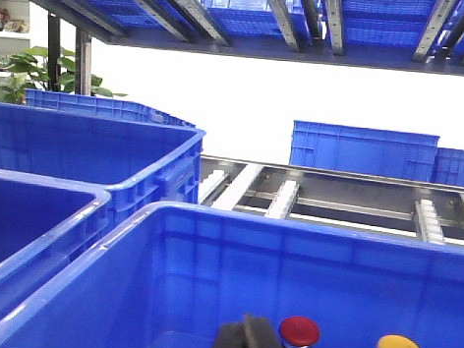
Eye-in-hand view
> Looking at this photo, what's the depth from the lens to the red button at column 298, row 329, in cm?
43.7 cm
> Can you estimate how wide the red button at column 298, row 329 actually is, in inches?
1.4 in
